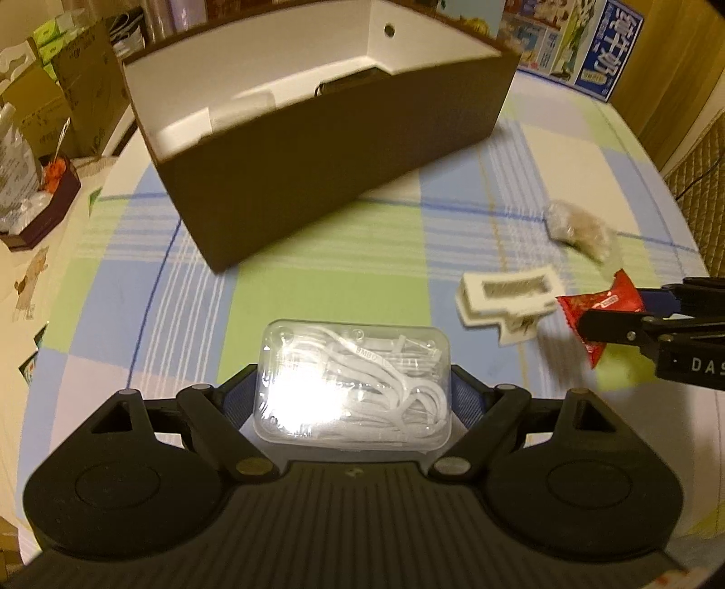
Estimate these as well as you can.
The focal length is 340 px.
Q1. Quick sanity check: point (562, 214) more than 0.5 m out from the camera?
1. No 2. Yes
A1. 1

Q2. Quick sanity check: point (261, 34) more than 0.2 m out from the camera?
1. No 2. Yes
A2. 2

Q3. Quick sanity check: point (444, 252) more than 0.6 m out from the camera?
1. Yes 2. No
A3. 2

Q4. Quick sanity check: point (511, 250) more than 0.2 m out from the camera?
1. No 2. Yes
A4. 2

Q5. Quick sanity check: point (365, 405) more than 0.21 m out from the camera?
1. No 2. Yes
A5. 1

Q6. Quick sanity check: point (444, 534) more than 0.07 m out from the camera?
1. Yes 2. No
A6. 2

